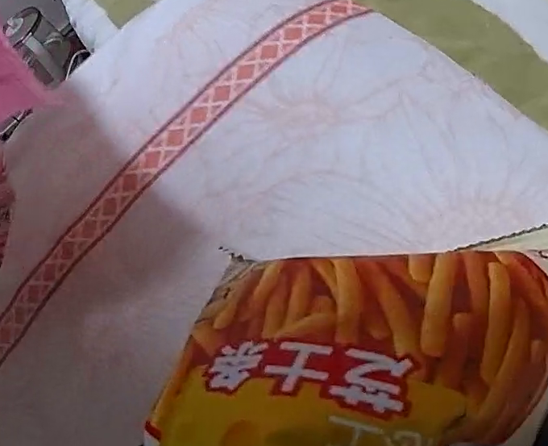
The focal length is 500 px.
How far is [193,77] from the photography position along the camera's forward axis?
0.17 metres

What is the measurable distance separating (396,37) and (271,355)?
13.1 centimetres

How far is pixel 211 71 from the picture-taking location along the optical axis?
0.17m

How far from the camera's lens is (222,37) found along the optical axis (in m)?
0.18

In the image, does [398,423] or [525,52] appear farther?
[525,52]

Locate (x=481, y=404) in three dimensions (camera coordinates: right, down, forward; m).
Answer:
(0.033, 0.029, 0.071)

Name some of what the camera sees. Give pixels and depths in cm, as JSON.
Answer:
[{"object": "cheese stick snack bag", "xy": [368, 404], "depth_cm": 6.9}]

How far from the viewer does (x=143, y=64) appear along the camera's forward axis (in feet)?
0.60

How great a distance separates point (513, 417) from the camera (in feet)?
0.24

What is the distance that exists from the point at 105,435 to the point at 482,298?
11.2 cm

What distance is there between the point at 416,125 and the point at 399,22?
0.756 ft

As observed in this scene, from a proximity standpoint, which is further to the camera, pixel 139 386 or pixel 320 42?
pixel 320 42

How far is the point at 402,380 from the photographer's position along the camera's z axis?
0.233 ft

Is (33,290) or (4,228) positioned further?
(33,290)

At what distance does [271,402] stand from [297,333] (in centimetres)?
1.3

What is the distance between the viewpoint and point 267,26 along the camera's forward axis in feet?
0.58

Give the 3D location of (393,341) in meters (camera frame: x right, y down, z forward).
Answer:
(0.019, 0.019, 0.074)

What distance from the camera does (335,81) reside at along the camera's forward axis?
159mm
